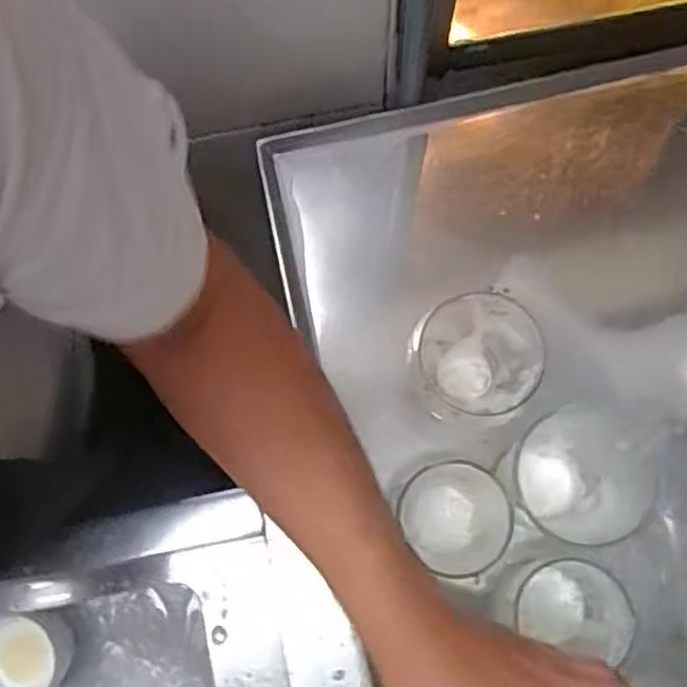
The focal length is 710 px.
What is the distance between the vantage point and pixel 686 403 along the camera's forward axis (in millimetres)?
585

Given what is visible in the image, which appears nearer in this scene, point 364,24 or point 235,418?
point 235,418

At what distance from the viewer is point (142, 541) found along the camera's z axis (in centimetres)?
55.5

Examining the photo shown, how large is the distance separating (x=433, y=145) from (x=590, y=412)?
273mm

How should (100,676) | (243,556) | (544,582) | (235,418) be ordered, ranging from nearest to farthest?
(235,418)
(544,582)
(243,556)
(100,676)

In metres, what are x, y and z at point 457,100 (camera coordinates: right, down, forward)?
(0.103, -0.218, 0.641)

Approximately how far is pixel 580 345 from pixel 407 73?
287 millimetres

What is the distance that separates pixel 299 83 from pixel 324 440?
40.0 centimetres

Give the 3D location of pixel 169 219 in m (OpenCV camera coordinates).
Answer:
(-0.081, -0.057, 0.332)

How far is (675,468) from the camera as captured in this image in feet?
1.89

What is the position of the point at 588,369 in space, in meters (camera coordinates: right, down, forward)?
(0.193, 0.020, 0.564)

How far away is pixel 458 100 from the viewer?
641 millimetres

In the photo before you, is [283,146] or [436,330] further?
[283,146]

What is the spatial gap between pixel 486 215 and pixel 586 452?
0.23 metres

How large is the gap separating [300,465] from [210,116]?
44.0cm

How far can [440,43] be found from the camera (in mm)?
618

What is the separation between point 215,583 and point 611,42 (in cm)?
58.9

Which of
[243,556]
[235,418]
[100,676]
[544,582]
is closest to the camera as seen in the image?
[235,418]

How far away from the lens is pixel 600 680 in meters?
0.41

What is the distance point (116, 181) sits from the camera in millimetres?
295

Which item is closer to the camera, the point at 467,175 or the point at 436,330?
the point at 436,330

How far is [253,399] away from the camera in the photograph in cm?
40.8

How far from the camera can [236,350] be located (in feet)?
1.34
